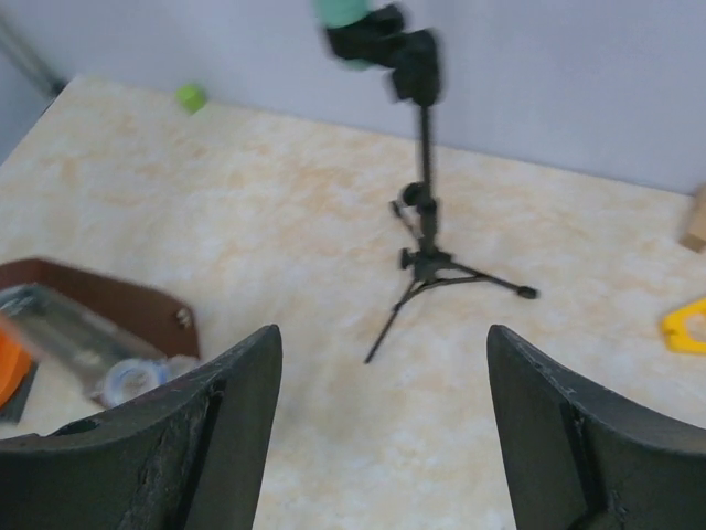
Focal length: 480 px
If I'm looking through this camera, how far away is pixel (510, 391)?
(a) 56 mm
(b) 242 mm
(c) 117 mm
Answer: c
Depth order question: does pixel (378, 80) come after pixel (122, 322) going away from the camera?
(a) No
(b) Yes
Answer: b
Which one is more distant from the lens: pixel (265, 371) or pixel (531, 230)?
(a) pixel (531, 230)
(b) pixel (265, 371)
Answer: a
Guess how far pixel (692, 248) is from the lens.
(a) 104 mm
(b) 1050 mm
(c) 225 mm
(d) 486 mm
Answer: d
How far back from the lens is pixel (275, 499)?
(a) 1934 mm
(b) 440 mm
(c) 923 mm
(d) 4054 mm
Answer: b
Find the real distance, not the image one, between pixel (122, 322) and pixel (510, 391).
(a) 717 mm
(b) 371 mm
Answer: b
